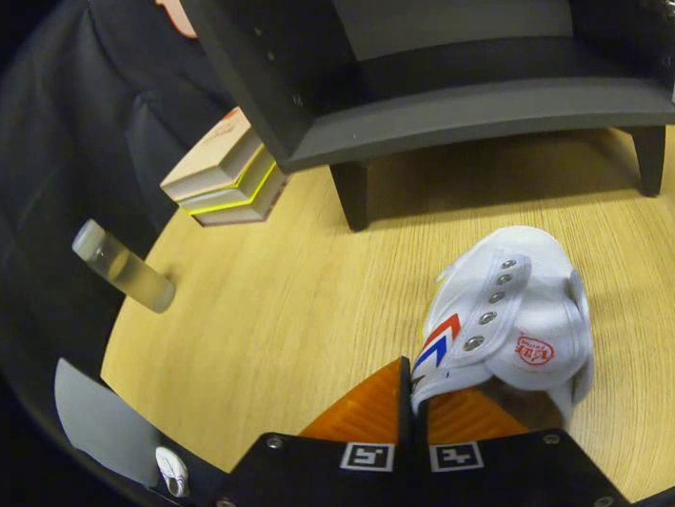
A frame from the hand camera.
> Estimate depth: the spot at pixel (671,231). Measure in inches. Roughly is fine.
6 inches
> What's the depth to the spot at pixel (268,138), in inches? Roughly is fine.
9 inches
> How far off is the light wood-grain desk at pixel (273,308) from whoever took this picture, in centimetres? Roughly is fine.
31 centimetres
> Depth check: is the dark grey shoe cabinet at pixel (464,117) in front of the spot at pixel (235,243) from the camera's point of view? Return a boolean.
true
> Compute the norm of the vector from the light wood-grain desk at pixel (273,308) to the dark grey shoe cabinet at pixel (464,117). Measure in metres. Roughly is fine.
0.26 metres
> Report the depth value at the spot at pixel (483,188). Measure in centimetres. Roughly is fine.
27 centimetres
